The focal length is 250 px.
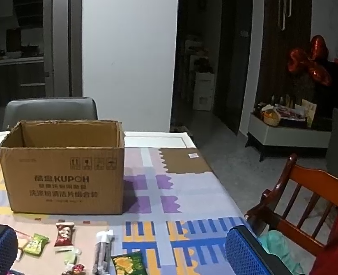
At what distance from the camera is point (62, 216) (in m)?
0.458

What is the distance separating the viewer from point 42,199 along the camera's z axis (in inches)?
17.14

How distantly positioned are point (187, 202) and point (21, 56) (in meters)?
3.749

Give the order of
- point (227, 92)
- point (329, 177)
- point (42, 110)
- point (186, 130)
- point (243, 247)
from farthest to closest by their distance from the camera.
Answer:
point (227, 92), point (186, 130), point (42, 110), point (329, 177), point (243, 247)

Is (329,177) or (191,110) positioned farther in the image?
(191,110)

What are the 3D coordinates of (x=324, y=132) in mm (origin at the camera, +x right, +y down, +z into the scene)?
(1793, -80, 2509)

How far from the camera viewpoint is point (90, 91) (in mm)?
1574

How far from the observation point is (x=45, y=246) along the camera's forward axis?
376mm

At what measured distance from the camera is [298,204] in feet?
6.127

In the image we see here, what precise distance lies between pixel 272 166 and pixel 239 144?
55.6 centimetres

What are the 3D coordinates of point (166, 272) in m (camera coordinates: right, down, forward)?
(0.003, 0.216, 0.372)

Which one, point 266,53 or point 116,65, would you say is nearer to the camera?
point 116,65

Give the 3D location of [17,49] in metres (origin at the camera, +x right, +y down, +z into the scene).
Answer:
(-2.287, -1.426, 3.267)

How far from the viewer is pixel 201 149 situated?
2.648 m

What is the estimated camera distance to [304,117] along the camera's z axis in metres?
2.481

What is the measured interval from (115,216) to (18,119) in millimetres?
638

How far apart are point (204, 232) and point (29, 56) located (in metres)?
3.750

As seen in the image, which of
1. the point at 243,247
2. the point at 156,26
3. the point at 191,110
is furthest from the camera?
the point at 191,110

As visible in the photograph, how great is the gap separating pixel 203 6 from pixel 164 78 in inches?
116.17

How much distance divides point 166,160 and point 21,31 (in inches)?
147.38

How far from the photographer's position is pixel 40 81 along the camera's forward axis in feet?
10.619

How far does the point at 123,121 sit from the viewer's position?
170.1 centimetres

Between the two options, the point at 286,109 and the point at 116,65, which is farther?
the point at 286,109
